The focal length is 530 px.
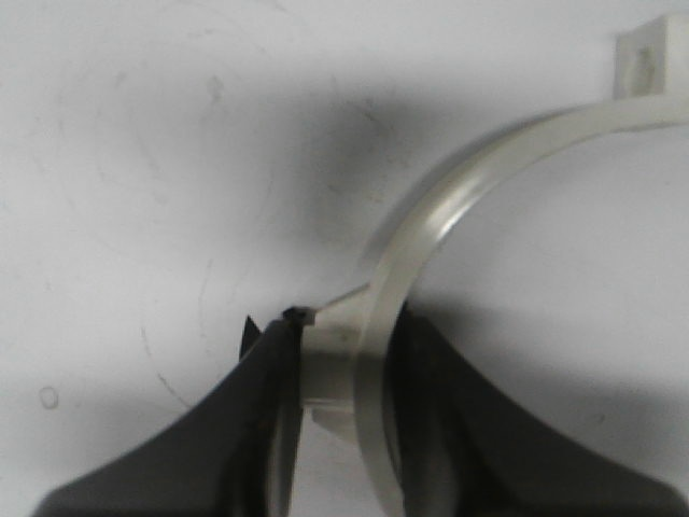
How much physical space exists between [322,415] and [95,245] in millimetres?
68

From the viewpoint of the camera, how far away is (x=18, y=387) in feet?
0.429

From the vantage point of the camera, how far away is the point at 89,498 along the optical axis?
0.187 feet

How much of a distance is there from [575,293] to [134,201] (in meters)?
0.106

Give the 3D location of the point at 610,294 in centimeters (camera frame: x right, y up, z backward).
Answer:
(6.2, -1.4, -12.5)

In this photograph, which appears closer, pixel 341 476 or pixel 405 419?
pixel 405 419

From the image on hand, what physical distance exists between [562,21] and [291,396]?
0.101 m

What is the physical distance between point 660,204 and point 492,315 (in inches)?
1.80

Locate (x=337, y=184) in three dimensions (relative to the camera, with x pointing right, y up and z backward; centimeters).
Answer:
(-0.2, 1.2, -12.4)

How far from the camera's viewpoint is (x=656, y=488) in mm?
60

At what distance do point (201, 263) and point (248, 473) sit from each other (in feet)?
0.217

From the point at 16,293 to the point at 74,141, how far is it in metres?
0.040

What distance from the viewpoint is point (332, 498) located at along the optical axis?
13.1 centimetres

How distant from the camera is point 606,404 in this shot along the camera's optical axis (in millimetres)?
127

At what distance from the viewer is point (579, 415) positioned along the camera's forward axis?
0.419ft

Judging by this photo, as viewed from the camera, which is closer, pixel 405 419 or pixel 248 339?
pixel 405 419

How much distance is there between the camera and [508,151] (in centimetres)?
11.1

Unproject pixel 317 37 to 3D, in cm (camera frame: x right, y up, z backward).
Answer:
(-0.6, 4.5, -12.1)

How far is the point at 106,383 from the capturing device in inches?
5.12

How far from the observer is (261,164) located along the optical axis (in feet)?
0.407
